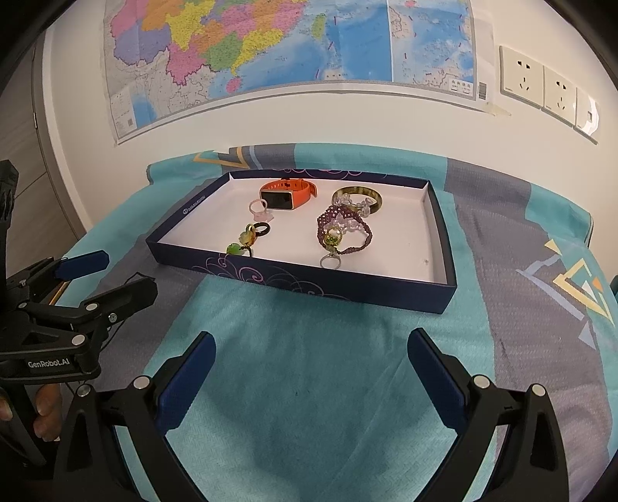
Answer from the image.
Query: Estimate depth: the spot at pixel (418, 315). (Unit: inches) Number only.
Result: 6
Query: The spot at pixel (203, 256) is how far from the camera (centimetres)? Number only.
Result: 20
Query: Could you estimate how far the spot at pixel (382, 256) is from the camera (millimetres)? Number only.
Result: 212
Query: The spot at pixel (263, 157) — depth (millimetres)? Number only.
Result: 396
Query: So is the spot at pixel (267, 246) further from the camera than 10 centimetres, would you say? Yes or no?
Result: Yes
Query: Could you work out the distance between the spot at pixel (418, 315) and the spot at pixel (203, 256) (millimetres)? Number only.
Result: 185
